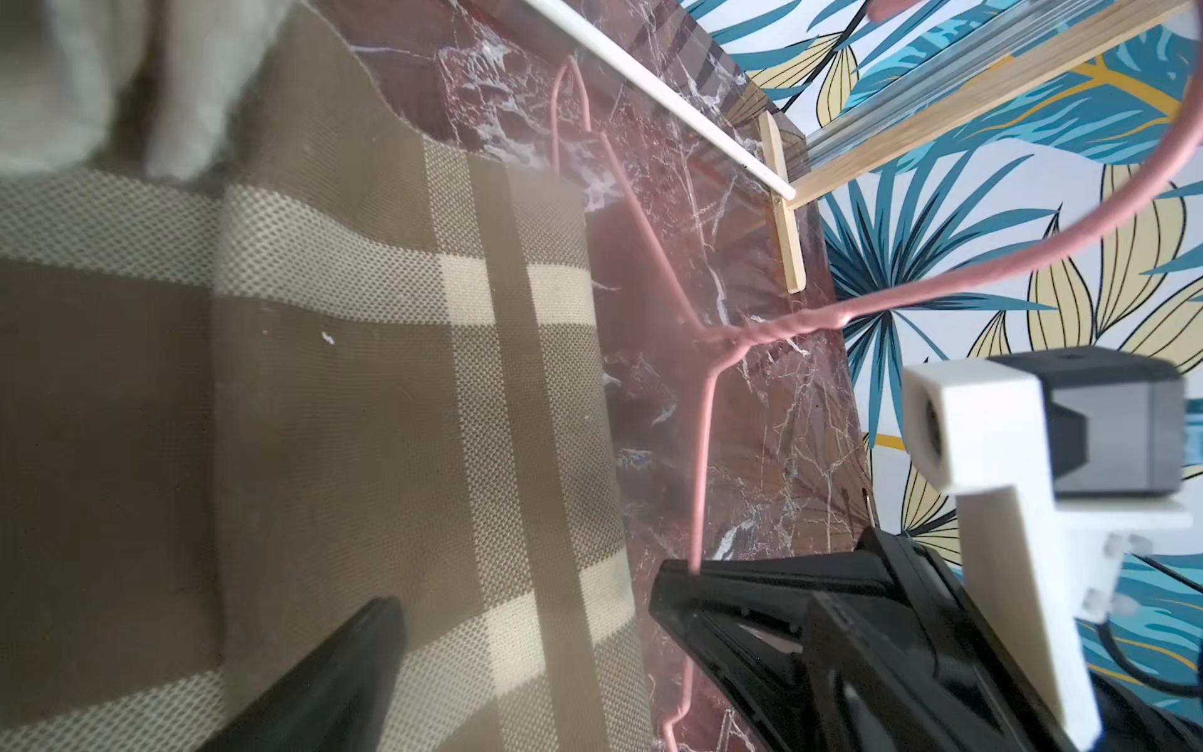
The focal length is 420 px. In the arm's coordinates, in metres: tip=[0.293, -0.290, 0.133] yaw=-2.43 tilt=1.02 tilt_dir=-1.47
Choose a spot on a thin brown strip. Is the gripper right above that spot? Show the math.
Thin brown strip: pixel (545, 518)
Going straight down, the gripper lands at: (423, 571)
Error right in the image: about 0.053 m
Error up in the image: about 0.017 m
Image right, in the arm's axes = (cos(yaw), sin(yaw)) = (cos(-2.43), sin(-2.43)) = (-0.757, -0.653)
Image up, in the arm's axes = (-sin(yaw), cos(yaw)) = (0.653, -0.757)
Move = error right * image right + error up * image up = 0.053 * (-0.757, -0.653) + 0.017 * (0.653, -0.757) = (-0.029, -0.047) m
Target = tip + move = (0.293, -0.290) + (-0.029, -0.047) = (0.264, -0.337) m
Distance to move = sqrt((-0.029)^2 + (-0.047)^2) = 0.055 m
Lined up (within 0.02 m)? 0.055 >= 0.02, so no
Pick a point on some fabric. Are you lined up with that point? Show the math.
Fabric: pixel (302, 403)
Going straight down, the gripper lands at: (423, 571)
Error right in the image: about -0.051 m
Error up in the image: about 0.054 m
Image right, in the arm's axes = (cos(yaw), sin(yaw)) = (cos(-2.43), sin(-2.43)) = (-0.757, -0.653)
Image up, in the arm's axes = (-sin(yaw), cos(yaw)) = (0.653, -0.757)
Move = error right * image right + error up * image up = -0.051 * (-0.757, -0.653) + 0.054 * (0.653, -0.757) = (0.074, -0.008) m
Target = tip + move = (0.293, -0.290) + (0.074, -0.008) = (0.367, -0.298) m
Distance to move = sqrt(0.074^2 + (-0.008)^2) = 0.074 m
Lined up (within 0.02 m)? 0.074 >= 0.02, so no
